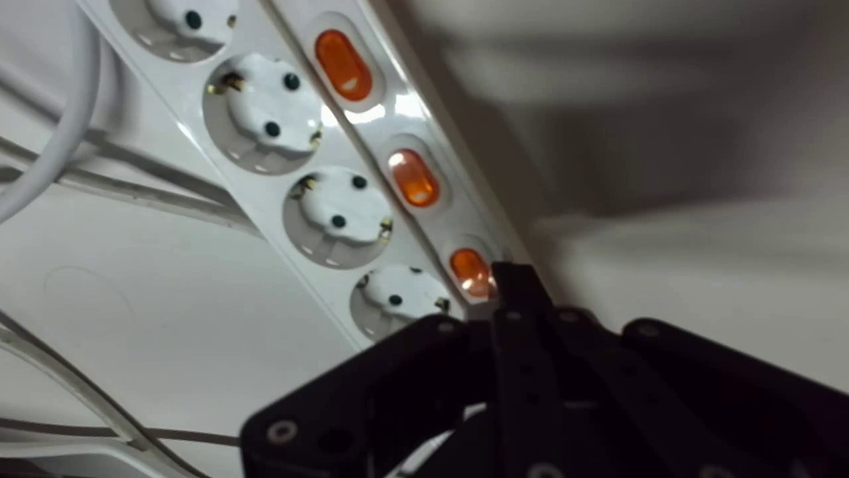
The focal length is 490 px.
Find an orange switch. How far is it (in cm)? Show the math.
Position in the image: (468, 266)
Edges: (458, 282), (487, 265)
Span in the image = √((487 - 458)² + (282 - 265)²) = 34 px
Real span ≈ 1.2 cm
Distance = focal length × real span / span in the image = 490 × 1.2 / 34 = 17.3 cm
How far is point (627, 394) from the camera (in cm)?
9.1
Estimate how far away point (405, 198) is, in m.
0.17
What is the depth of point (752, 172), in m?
0.19
